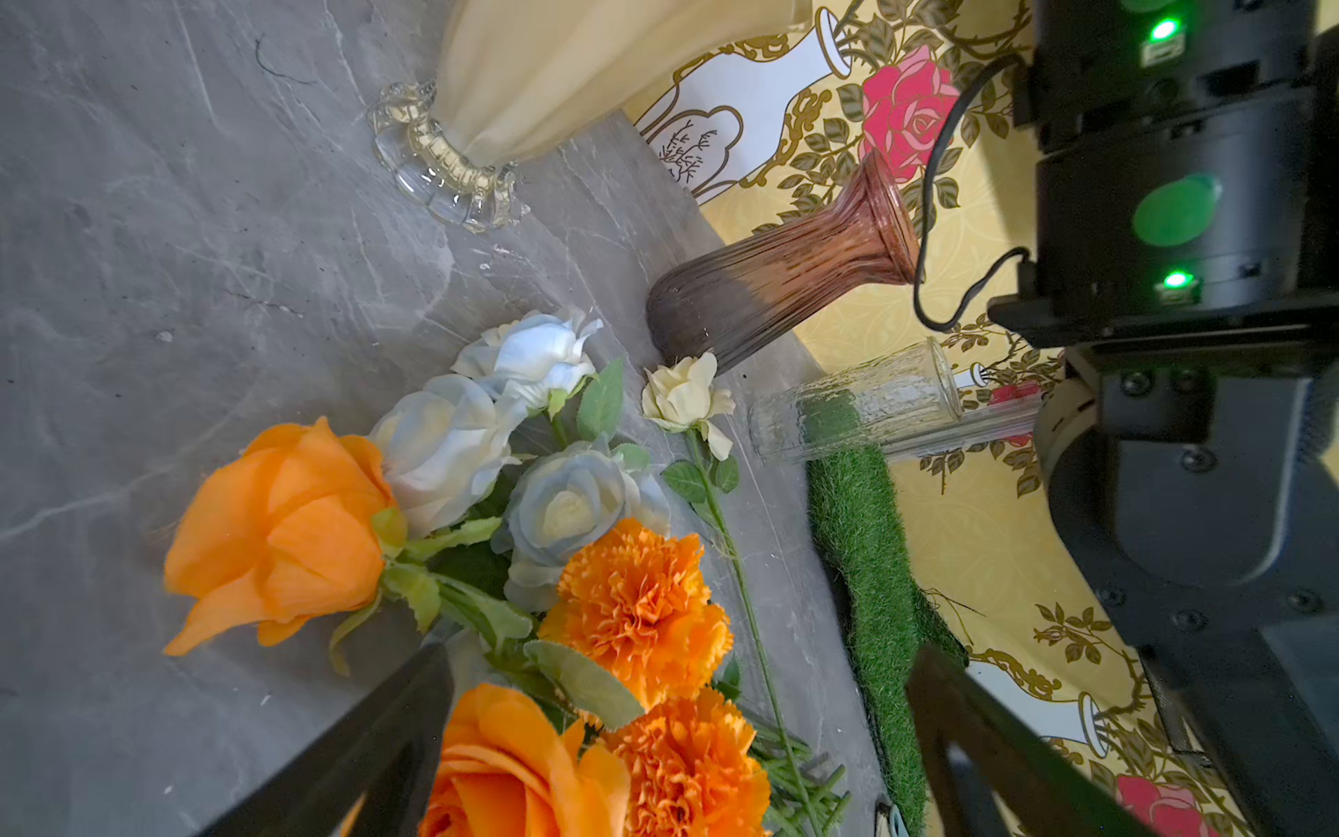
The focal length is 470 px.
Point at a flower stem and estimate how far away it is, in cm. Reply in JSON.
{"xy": [736, 565], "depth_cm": 41.5}
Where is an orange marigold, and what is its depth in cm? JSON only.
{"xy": [634, 612], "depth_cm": 17.8}
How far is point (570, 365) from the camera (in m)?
0.263
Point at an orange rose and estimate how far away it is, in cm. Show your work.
Location: (276, 550)
Opposite edges: (264, 432), (286, 638)
Apparent size = sqrt((286 - 264)^2 + (638 - 432)^2) = 207 px
Physical size: about 6.4 cm
Distance from the camera = focal length * physical size / apparent size = 470 * 6.4 / 207 = 14.5 cm
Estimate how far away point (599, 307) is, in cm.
39.1
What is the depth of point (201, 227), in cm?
20.3
